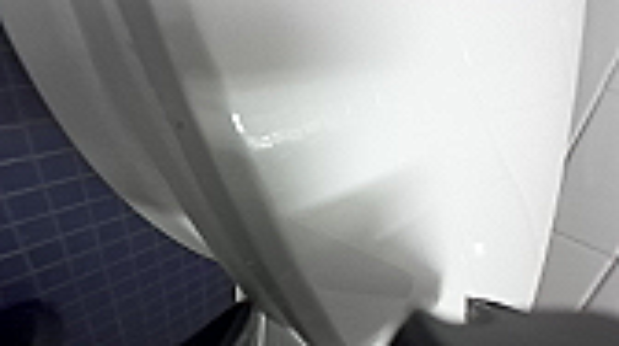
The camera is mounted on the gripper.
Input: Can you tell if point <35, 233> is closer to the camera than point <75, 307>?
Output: yes
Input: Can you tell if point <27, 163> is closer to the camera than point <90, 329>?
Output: yes
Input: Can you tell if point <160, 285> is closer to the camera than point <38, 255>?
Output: no
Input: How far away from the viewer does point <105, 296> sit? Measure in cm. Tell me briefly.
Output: About 69.8 centimeters.
